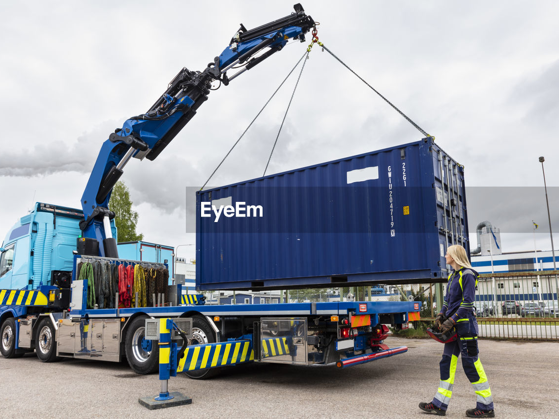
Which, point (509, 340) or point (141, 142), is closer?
point (141, 142)

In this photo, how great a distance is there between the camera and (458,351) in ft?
15.7

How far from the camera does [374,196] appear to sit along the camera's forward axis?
8895mm

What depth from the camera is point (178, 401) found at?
524cm

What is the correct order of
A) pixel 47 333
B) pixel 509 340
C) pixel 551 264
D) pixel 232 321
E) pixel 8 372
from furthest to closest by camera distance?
pixel 551 264, pixel 509 340, pixel 47 333, pixel 8 372, pixel 232 321

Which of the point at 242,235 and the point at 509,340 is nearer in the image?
the point at 242,235

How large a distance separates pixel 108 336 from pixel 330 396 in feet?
14.7

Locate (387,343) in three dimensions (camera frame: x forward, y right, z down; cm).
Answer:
(1209, 285, 352)

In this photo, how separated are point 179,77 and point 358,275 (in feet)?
18.6

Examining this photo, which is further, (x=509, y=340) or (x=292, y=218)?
(x=509, y=340)

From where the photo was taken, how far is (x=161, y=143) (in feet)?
34.6

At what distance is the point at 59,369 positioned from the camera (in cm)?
858

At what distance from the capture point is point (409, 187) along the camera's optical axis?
843 centimetres

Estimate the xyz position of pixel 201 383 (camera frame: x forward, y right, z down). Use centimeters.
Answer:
(662, -112, 251)

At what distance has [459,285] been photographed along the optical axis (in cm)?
477

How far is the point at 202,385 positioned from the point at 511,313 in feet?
36.1

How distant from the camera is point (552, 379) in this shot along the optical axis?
21.9 feet

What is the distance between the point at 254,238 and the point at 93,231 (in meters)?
3.63

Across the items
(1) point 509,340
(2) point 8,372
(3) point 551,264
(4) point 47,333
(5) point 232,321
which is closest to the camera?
(5) point 232,321

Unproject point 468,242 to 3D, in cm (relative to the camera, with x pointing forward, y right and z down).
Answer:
(993, 409, 71)

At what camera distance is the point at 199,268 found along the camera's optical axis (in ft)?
37.7

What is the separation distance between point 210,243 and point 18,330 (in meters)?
4.63

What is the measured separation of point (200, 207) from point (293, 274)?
134 inches
